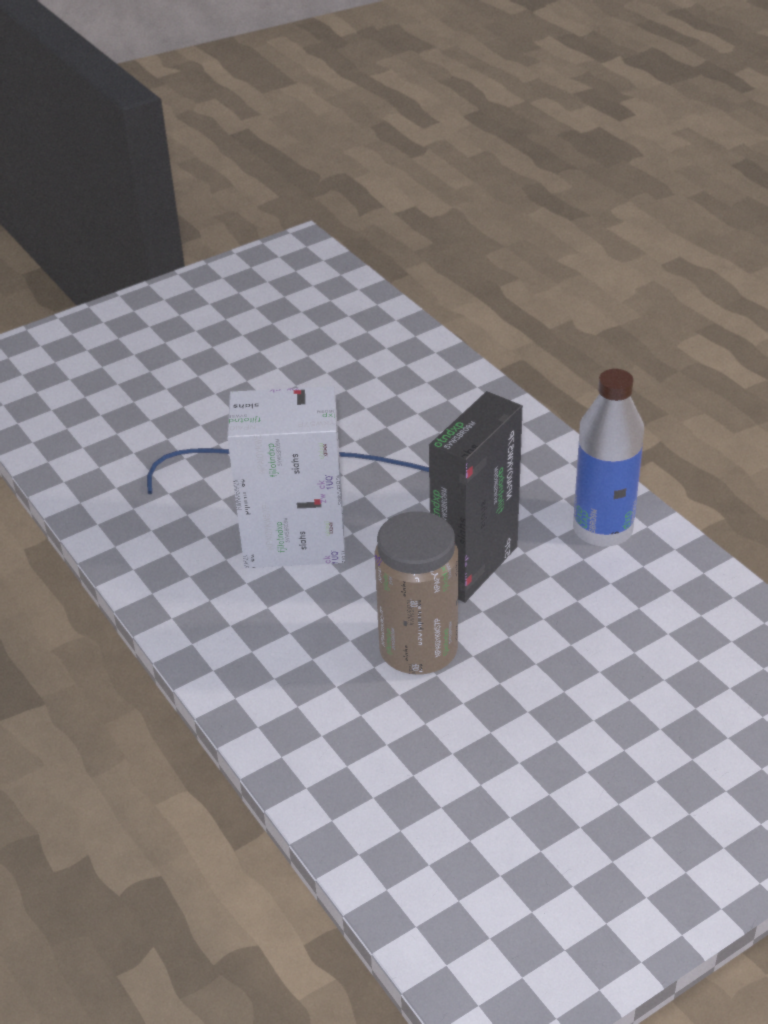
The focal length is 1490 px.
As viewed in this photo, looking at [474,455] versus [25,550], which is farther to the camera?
[25,550]

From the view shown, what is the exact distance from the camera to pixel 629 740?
1.234 meters

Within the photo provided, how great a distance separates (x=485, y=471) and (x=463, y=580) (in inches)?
4.39

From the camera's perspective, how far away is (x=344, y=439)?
5.056 ft

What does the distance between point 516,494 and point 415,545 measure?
0.584ft

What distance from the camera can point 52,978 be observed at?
179.6cm

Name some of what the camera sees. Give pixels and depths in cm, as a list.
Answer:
- jar (417,592): 122.1 cm
- bottle (608,463): 134.1 cm

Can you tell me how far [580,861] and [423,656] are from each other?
8.86 inches

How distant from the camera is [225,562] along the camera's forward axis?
140.9 cm

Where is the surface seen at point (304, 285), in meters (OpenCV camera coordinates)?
(-0.094, -0.267, 1.759)

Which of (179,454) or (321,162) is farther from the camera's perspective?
(321,162)

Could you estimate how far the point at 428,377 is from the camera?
1.616 m

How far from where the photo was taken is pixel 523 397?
1585mm

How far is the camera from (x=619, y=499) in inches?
53.97

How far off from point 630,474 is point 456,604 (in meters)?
0.218

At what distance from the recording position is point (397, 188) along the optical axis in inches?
125.12

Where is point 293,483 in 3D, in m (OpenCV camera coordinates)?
(-0.081, -0.025, 1.334)

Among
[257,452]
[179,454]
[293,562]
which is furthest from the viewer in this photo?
[179,454]
